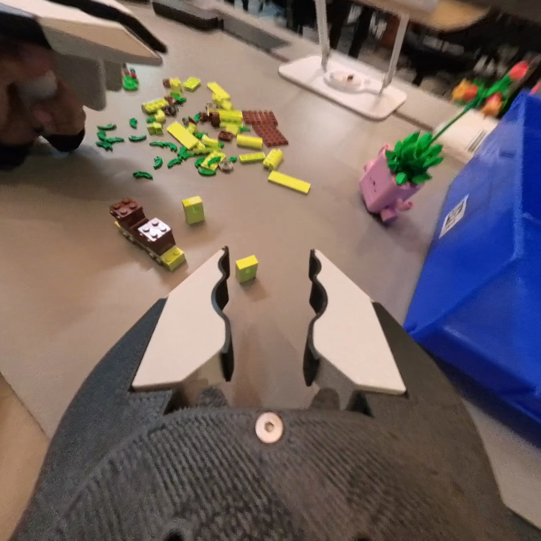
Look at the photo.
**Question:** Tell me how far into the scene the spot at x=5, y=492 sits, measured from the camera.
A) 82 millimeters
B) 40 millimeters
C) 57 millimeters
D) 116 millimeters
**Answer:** D)

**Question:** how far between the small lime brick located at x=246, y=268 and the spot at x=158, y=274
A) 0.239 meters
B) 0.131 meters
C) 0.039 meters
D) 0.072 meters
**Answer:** D)

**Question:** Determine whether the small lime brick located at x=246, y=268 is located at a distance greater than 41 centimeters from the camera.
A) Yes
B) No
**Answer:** B)

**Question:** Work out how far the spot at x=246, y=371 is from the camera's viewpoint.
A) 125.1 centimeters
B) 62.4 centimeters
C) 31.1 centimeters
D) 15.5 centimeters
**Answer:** D)

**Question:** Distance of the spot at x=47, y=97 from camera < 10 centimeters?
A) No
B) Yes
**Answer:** A)

